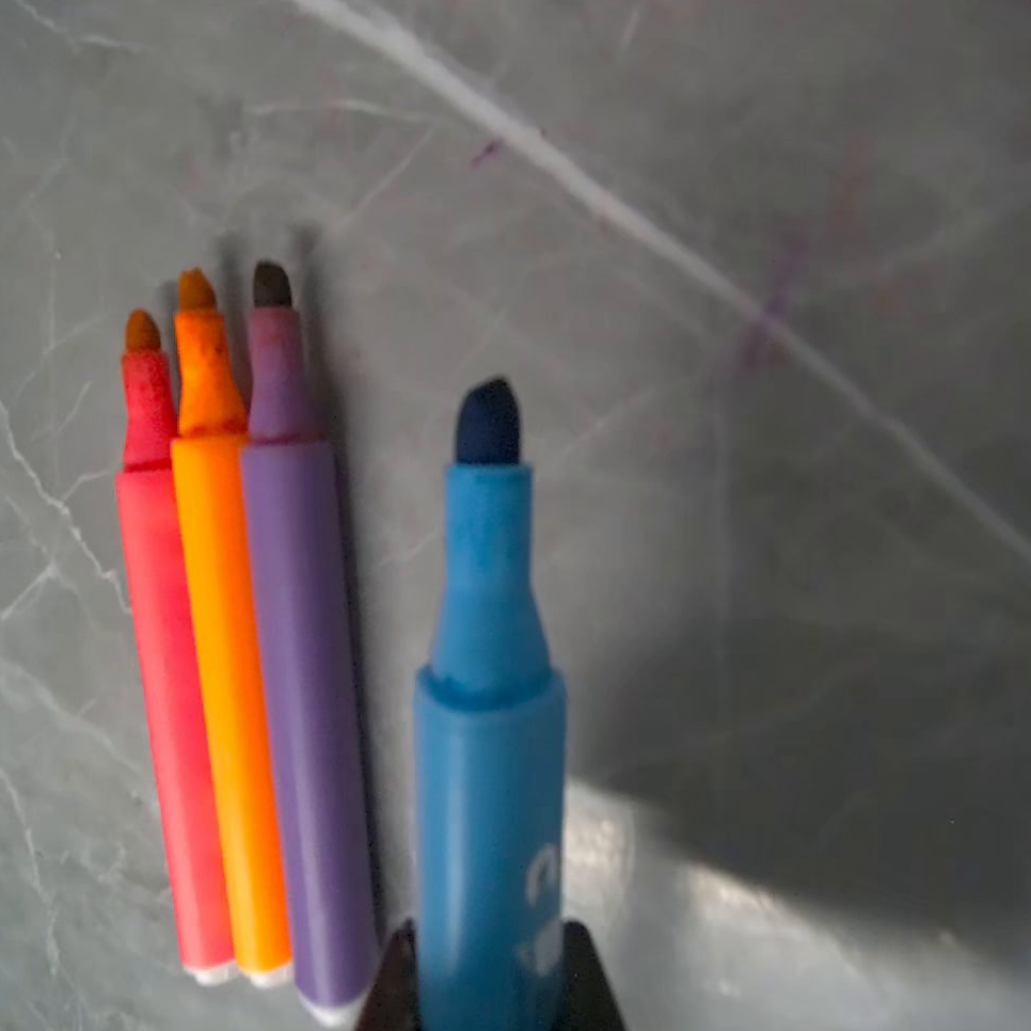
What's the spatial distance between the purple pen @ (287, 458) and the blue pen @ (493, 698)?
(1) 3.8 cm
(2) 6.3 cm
(2) 6.3 cm
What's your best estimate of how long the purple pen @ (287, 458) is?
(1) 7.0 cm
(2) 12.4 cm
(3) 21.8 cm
(2) 12.4 cm
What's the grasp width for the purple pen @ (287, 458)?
1.5 cm.
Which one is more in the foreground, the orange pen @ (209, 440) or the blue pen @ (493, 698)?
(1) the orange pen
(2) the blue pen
(2) the blue pen
